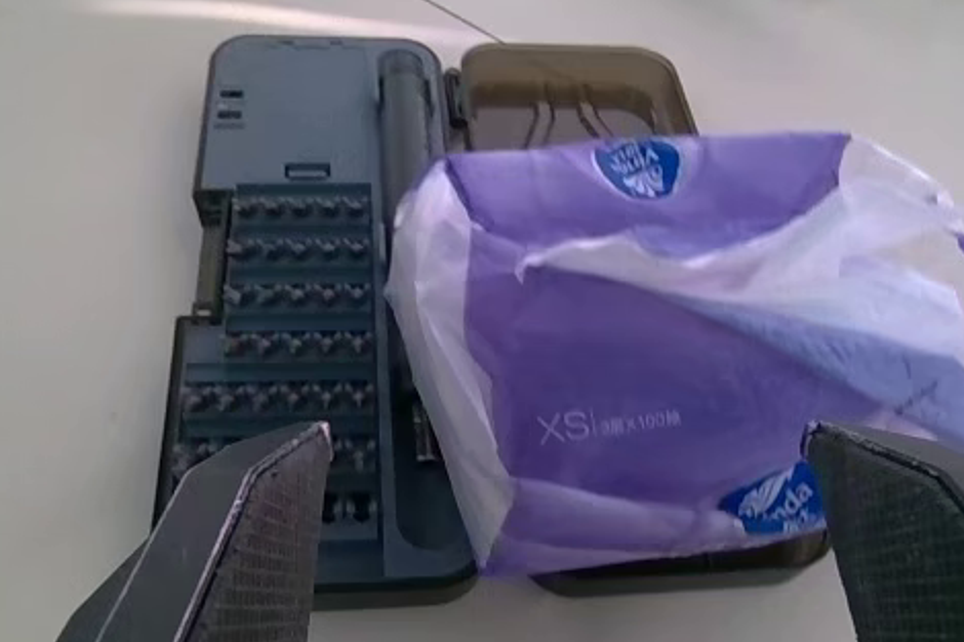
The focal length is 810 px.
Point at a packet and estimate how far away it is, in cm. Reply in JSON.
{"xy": [688, 353], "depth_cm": 15.1}
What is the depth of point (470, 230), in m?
0.160
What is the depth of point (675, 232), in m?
0.161
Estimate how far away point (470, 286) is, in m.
0.156
